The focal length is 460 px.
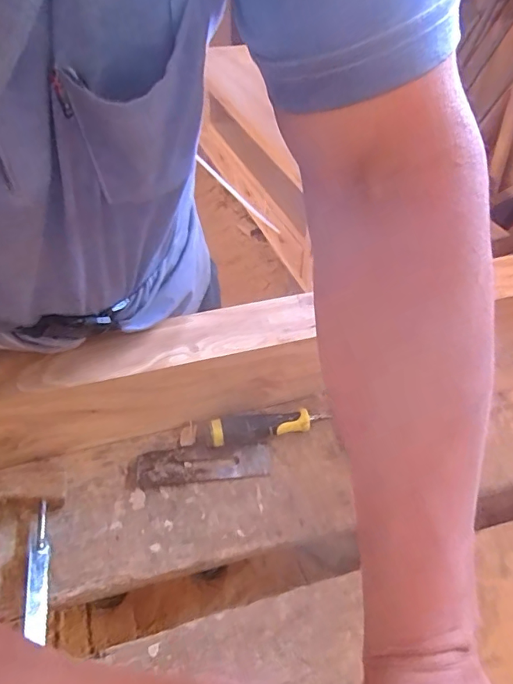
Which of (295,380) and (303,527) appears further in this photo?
(295,380)

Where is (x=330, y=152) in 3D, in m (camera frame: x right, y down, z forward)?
(0.033, -0.085, 0.210)

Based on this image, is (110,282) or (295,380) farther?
(295,380)

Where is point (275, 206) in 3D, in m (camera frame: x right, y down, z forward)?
(0.077, -0.551, 1.892)

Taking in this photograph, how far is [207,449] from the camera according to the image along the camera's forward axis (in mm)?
569

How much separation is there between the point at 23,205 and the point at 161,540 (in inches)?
15.02

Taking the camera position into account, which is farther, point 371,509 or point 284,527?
point 284,527

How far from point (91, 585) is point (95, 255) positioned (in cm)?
33.9

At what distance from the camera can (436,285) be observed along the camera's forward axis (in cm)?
20.8

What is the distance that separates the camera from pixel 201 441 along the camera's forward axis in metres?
0.58

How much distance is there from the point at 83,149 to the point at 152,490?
39.6 cm

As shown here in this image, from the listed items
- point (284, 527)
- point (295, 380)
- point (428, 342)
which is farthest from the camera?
point (295, 380)

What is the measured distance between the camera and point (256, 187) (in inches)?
79.01

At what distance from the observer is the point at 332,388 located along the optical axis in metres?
0.25

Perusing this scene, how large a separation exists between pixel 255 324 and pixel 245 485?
190 mm

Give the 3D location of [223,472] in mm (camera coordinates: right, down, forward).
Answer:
(-40, 155, 550)

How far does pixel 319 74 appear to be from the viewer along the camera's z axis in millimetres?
189

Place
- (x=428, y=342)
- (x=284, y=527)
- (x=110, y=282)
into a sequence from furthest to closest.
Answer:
(x=284, y=527) > (x=110, y=282) > (x=428, y=342)

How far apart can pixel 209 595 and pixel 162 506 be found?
2.222 ft

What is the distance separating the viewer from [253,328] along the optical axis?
0.56 m

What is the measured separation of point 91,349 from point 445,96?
1.431 feet

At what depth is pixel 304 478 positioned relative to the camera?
554 mm

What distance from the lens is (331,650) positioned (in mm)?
428
